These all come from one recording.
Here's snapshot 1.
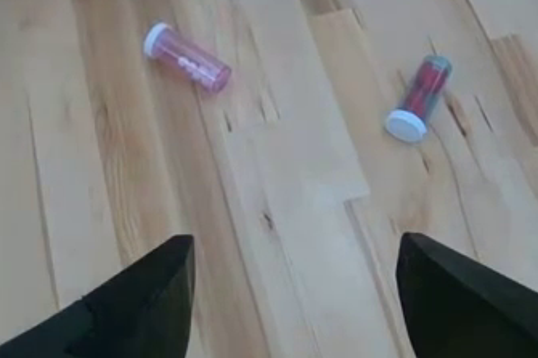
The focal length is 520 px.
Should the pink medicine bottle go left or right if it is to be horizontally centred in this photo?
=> left
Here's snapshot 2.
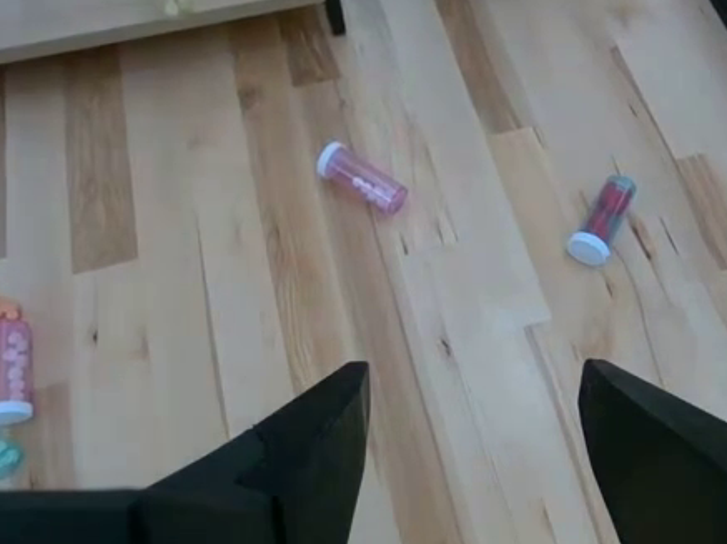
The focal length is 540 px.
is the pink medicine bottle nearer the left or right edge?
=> right
